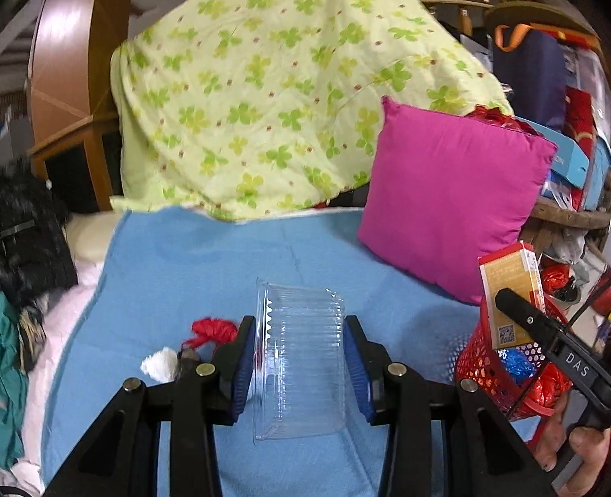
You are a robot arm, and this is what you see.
depth check: the surface at 391,383 vs the surface at 130,334, which is farther
the surface at 130,334
Tell me the depth offset from the surface at 234,320 to the surface at 411,270. (in m)
0.082 meters
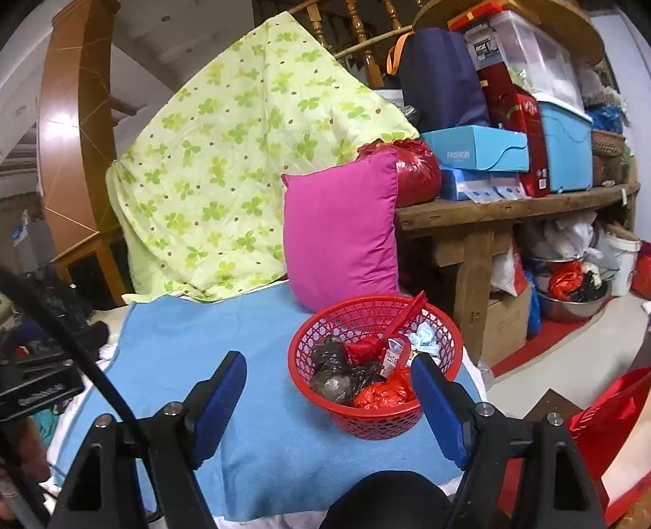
depth check: the surface at 379,253 vs the surface at 195,253, which is farther
the surface at 195,253
Tell me the depth offset from the surface at 224,379 to the surface at 464,267. (in m)
0.525 meters
